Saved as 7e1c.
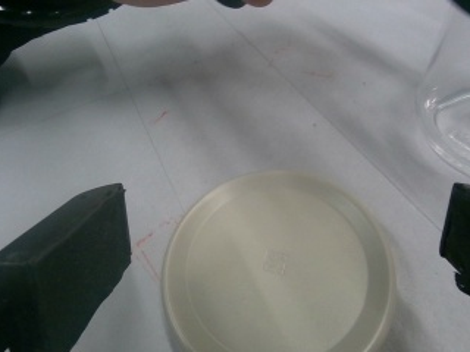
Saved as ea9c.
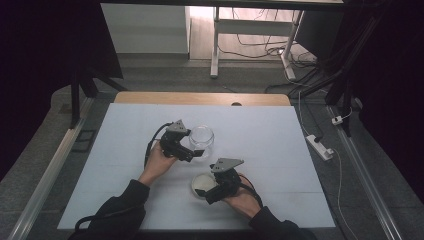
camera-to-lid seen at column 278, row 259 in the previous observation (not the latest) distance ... 4.5 inches
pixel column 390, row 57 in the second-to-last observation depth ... 7.9 inches
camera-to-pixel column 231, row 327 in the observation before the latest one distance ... 4.0 inches
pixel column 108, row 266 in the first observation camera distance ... 3.0 inches
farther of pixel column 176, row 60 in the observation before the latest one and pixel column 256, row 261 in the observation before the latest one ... pixel column 176, row 60 in the observation before the latest one
